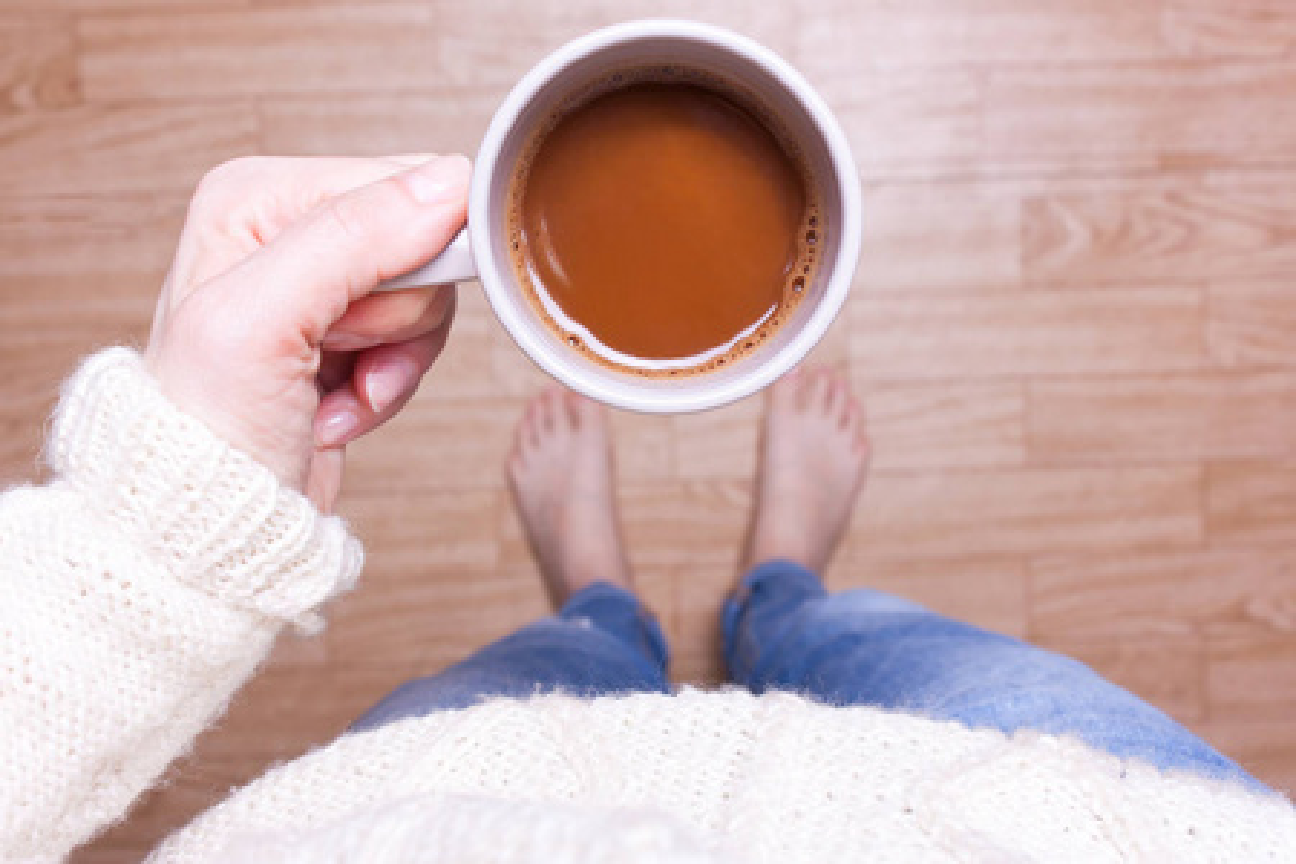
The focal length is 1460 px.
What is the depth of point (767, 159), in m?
0.419
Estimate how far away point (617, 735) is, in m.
0.403
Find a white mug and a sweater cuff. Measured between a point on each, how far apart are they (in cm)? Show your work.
White mug: pixel (591, 67), depth ~ 38.1 cm
Sweater cuff: pixel (197, 496), depth ~ 38.8 cm
Gap in the image plane ~ 15.3 cm
Depth gap = 38.8 - 38.1 = 0.7 cm
Total distance = sqrt(gap in the image plane**2 + depth gap**2) = sqrt(15.3**2 + 0.7**2) = 15.3 cm
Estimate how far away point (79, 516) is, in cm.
39.3
